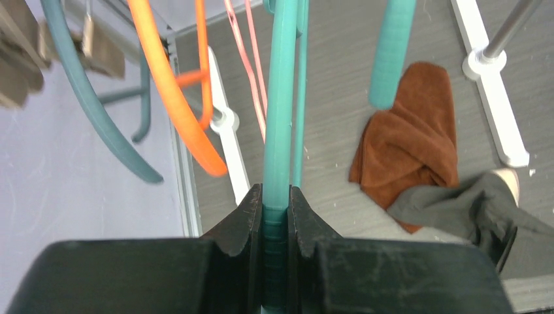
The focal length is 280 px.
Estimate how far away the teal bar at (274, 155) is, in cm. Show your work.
Actual size: about 1.0 cm
Endpoints: (264, 155), (290, 156)
Size in pixels = sqrt((290 - 264)^2 + (156 - 155)^2) = 26 px
Distance from the camera = focal length * actual size / size in pixels = 280 * 1.0 / 26 = 10.8 cm
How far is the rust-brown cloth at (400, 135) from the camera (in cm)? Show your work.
Actual size: about 15.9 cm
Endpoints: (361, 138), (454, 132)
Size in pixels = sqrt((454 - 361)^2 + (138 - 132)^2) = 93 px
Distance from the camera = focal length * actual size / size in pixels = 280 * 15.9 / 93 = 47.9 cm
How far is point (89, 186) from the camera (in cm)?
42.4
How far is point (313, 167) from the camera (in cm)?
54.2
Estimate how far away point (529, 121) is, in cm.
46.6
